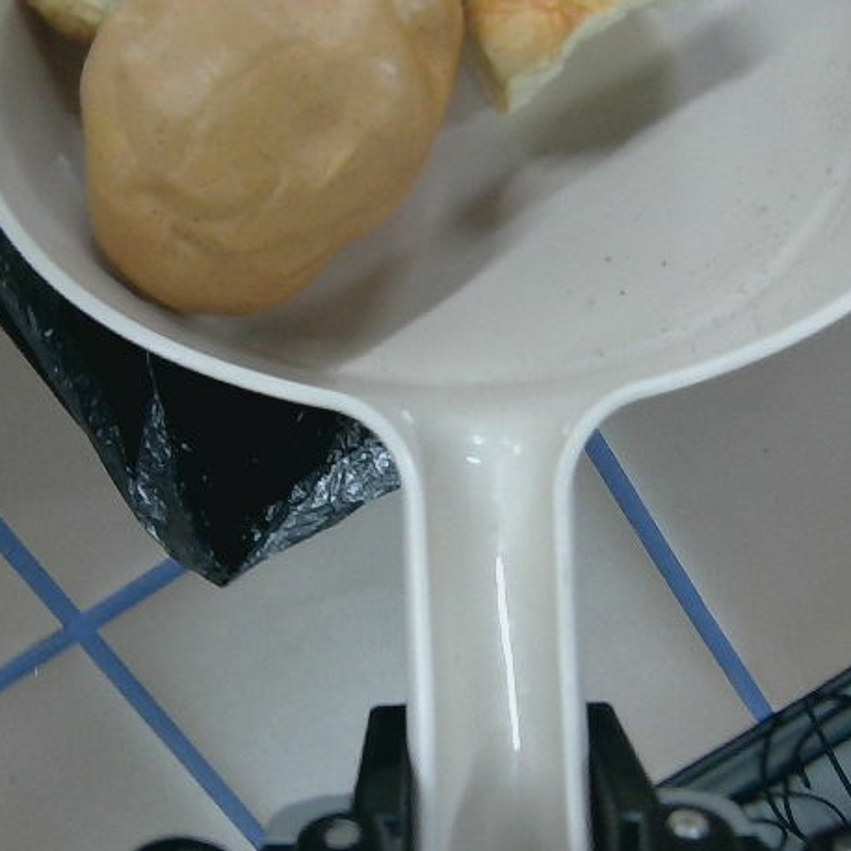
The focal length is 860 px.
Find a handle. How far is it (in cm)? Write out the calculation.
Position in the image: (498, 734)
Opposite edges: (413, 652), (573, 646)
Apparent span = √((573 - 413)² + (652 - 646)²) = 160 px
Real span ≈ 2.6 cm
Depth = focal length · real span / apparent span = 860 · 2.6 / 160 = 14.0 cm
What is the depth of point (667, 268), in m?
0.194
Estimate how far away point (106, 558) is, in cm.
39.3
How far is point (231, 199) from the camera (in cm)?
18.0
